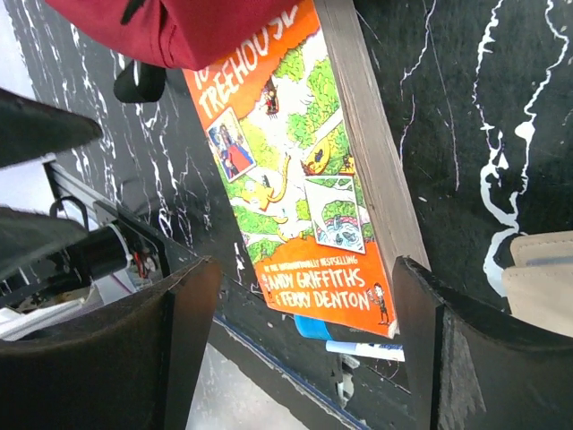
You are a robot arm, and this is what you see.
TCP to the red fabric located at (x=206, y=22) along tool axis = 4 inches
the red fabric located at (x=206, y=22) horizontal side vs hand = left
